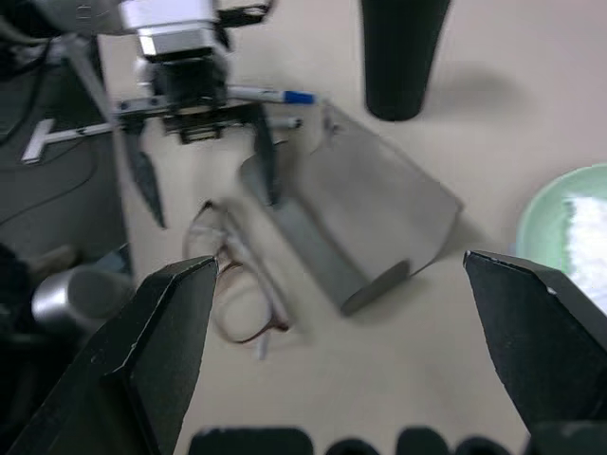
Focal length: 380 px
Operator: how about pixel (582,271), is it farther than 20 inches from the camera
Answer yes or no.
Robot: No
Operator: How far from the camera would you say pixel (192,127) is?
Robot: ~11.1 inches
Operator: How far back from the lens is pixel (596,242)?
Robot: ~9.4 inches
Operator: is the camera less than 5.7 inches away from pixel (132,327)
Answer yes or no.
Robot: Yes
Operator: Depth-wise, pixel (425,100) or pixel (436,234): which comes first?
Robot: Pixel (436,234)
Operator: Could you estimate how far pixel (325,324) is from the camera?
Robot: ~9.5 inches
